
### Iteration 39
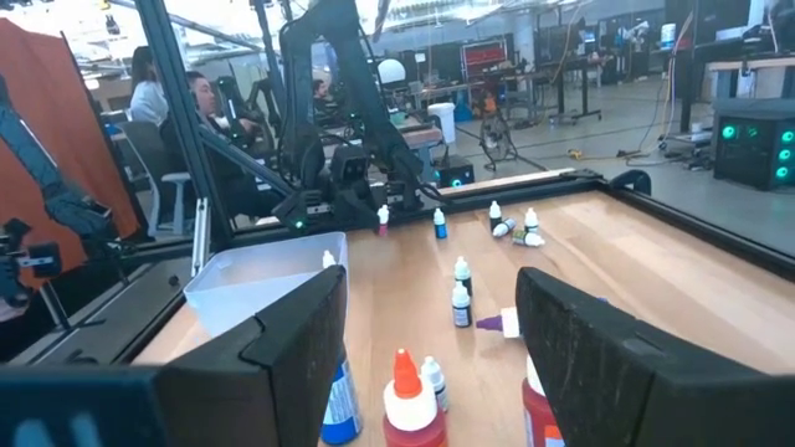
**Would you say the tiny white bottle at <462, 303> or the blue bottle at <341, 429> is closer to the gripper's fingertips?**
The blue bottle


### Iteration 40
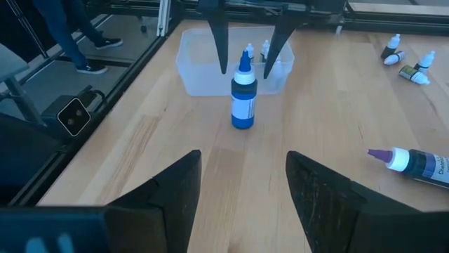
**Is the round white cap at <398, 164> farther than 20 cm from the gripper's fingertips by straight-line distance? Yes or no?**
Yes

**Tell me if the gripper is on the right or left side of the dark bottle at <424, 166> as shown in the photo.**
Left

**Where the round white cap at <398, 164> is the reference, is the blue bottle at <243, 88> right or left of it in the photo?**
Left

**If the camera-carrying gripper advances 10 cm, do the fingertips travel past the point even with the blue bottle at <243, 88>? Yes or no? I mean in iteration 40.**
No

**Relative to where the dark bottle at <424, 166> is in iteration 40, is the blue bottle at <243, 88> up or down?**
Up

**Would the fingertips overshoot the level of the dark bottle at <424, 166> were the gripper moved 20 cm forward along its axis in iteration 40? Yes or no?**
Yes

